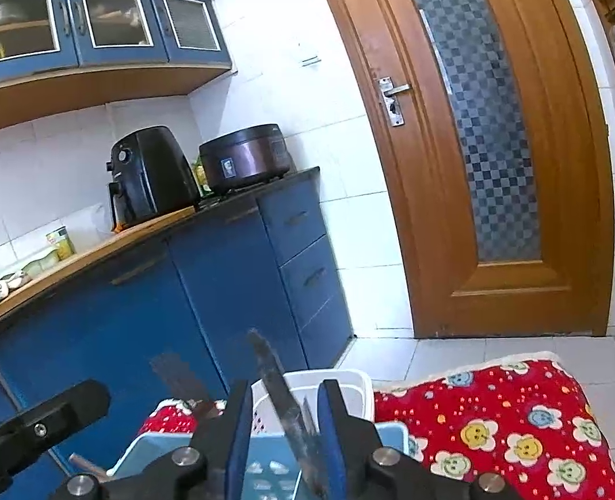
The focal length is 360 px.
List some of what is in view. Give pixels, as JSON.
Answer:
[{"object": "knife", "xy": [289, 413]}]

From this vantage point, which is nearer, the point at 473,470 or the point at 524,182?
the point at 473,470

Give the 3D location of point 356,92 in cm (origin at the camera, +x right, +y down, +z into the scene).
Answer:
(18.9, -59.1, 121.7)

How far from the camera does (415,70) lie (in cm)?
107.5

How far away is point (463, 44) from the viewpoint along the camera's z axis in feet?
3.181

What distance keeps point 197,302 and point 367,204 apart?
0.797m

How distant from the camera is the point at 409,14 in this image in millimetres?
998

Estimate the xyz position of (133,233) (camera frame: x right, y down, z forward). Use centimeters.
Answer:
(-36.4, -4.3, 67.9)

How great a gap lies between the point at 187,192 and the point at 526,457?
1.052 m

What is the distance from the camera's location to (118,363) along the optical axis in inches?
24.15

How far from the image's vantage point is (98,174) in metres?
1.108

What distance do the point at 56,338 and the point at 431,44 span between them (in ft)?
4.389

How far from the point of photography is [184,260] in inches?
31.77

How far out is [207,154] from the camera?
1.218 metres

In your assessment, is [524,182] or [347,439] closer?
[347,439]

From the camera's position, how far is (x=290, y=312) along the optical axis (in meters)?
1.176

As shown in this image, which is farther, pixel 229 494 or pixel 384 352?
pixel 384 352

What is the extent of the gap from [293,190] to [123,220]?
23.52 inches
